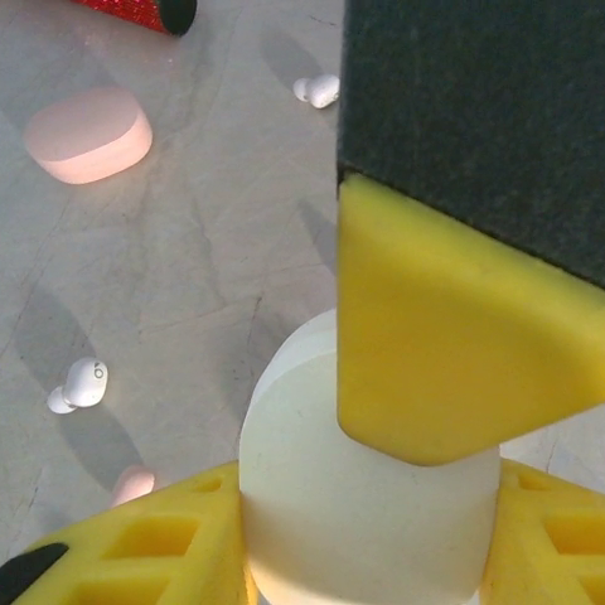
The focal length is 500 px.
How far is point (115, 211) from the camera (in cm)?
25.8
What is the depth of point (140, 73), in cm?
29.3
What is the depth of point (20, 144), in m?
0.28
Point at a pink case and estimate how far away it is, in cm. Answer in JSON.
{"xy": [88, 132], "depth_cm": 24.6}
